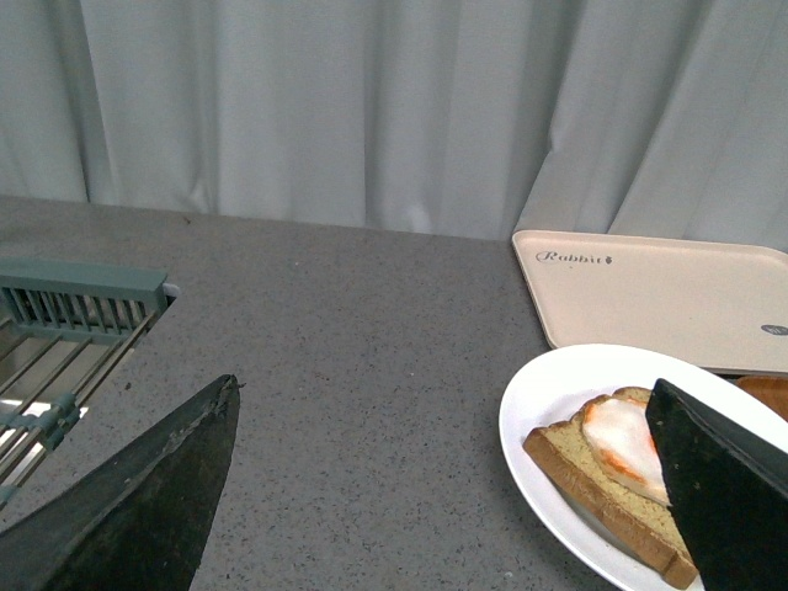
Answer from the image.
1. For the shortest reach from an image edge to the plate seen at (x=546, y=393), should the arm enter from the right or left edge?
1. right 2. left
1
2. If only the right half of the picture were blacked out, would the egg seen at (x=617, y=434) be mostly blacked out too?
1. yes 2. no
1
3. If the plate seen at (x=546, y=393) must leave the photo by the nearest side, which way does it travel, right or left?
1. right 2. left
1
